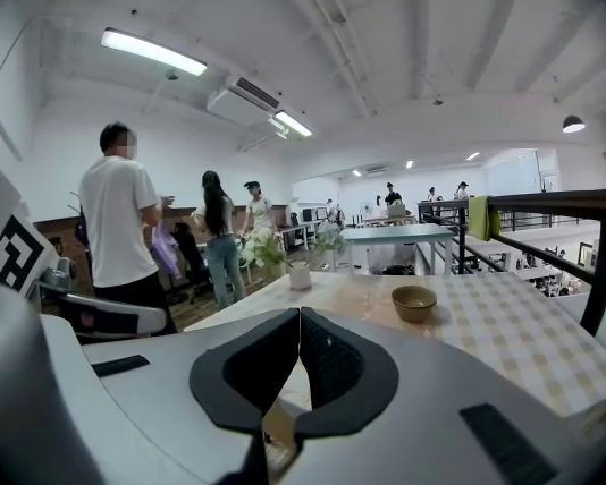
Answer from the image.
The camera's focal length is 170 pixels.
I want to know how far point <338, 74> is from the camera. Roughly 2.15 m from the viewpoint.
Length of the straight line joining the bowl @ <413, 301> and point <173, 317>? I get 2.42 m.
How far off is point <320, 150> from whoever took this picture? About 4.21 m.
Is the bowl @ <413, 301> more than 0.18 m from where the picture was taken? Yes
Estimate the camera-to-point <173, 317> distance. 1.73 m or so.
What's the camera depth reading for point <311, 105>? Point <311, 105> sits about 3.01 m away.
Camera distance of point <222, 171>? Roughly 3.14 m from the viewpoint.
